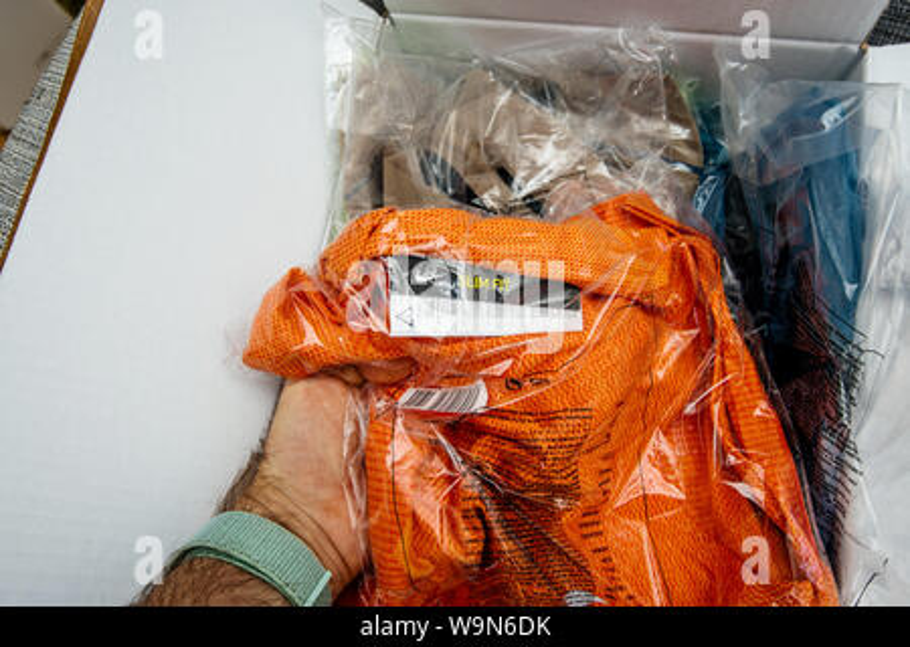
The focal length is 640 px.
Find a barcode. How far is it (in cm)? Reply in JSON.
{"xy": [445, 399], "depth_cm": 33.0}
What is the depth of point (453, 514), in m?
0.35
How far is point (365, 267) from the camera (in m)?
0.32
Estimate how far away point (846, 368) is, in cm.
34.7
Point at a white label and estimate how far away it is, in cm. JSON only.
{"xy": [474, 302], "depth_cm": 31.3}
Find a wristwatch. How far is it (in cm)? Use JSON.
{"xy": [263, 557], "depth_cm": 31.3}
